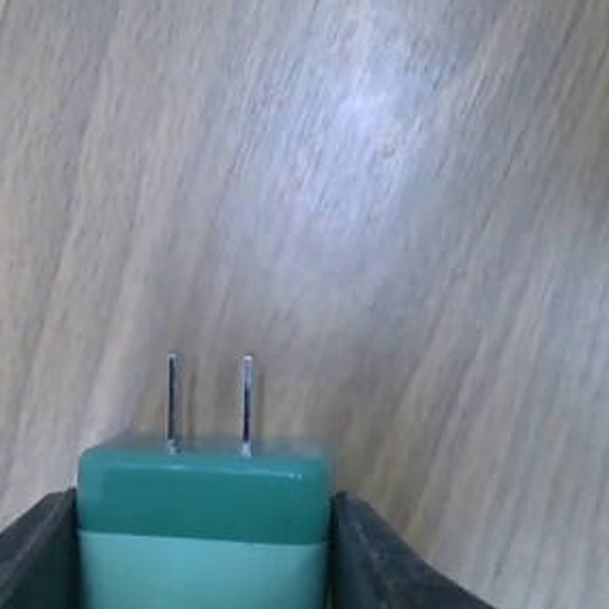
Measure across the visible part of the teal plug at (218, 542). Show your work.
Real span ≈ 3.8 cm
Opposite edges: (80, 539), (327, 546)
Span in the image = sqrt((327 - 80)^2 + (546 - 539)^2) = 247 px
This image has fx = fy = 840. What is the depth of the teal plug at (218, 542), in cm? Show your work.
Distance from the camera = focal length * real span / span in the image = 840 * 3.8 / 247 = 12.9 cm
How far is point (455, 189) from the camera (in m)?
0.147
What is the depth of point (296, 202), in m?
0.151
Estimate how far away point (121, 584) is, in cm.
13.1
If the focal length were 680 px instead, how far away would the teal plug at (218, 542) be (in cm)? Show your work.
Distance from the camera = focal length * real span / span in the image = 680 * 3.8 / 247 = 10.5 cm
